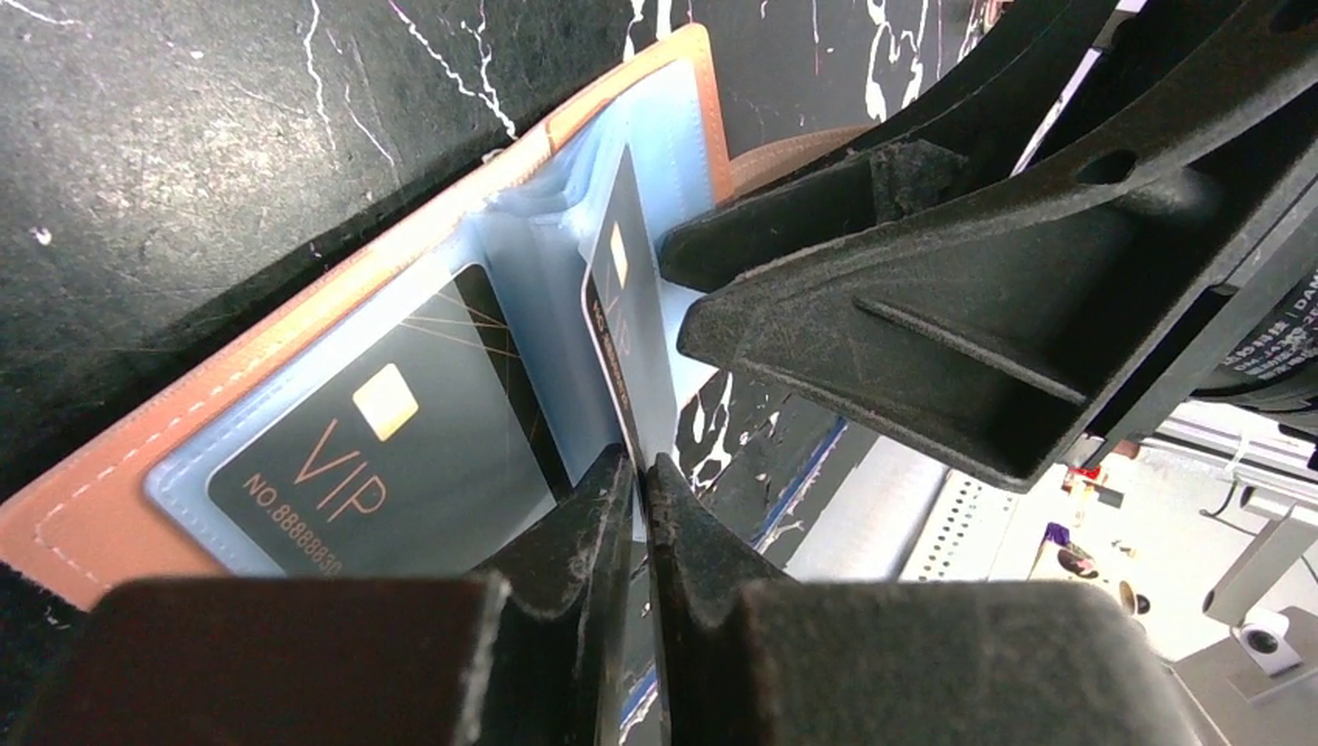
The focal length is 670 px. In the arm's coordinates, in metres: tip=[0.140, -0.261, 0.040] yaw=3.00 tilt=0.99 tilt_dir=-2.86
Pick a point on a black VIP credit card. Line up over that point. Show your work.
Black VIP credit card: at (400, 474)
Going straight down, the gripper lands at: (546, 419)
Gap right in the image ≈ -0.046 m
Gap up in the image ≈ 0.018 m (measured in the arm's xy plane; from this camera angle, the point appears below the landing spot)
Image right, in the arm's axes = (cos(yaw), sin(yaw)) = (cos(3.00), sin(3.00)) = (-0.990, 0.141)
Image up, in the arm's axes = (-sin(yaw), cos(yaw)) = (-0.141, -0.990)
Move = gap right × image right + gap up × image up = -0.046 × (-0.990, 0.141) + 0.018 × (-0.141, -0.990) = (0.043, -0.024) m
Goal = tip + move = (0.140, -0.261) + (0.043, -0.024) = (0.183, -0.285) m
Length of the move = √(0.043² + (-0.024)²) = 0.049 m
Lined up before moving (within 0.02 m)? 0.049 ≥ 0.02, so no
